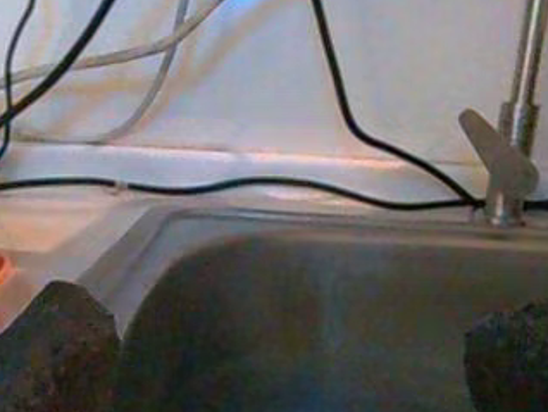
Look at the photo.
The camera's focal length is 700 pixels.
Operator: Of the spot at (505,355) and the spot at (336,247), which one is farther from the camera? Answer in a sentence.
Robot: Of the spot at (336,247) and the spot at (505,355), the one with the larger depth is the spot at (336,247).
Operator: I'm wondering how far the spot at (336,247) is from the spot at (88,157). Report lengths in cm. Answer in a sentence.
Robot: Going straight from the spot at (88,157) to the spot at (336,247) covers 21.6 centimetres.
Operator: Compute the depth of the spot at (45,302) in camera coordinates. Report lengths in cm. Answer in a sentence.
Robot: In camera coordinates, the spot at (45,302) has a depth of 8.7 centimetres.
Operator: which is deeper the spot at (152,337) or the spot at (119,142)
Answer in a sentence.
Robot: Measured from the camera, the farther of the spot at (152,337) and the spot at (119,142) is the spot at (119,142).
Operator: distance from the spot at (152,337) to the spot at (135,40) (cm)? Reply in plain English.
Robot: Straight-line distance, the spot at (152,337) to the spot at (135,40): 27.9 centimetres.
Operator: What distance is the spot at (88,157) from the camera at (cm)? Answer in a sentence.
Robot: Along the camera's viewing axis, the spot at (88,157) is 54.9 centimetres out.
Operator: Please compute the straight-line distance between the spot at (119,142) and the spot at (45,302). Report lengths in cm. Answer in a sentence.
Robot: The spot at (119,142) and the spot at (45,302) sit about 48.7 centimetres from each other.
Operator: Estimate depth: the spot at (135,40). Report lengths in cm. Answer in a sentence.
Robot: By my estimate, the spot at (135,40) is 53.3 centimetres from the camera.
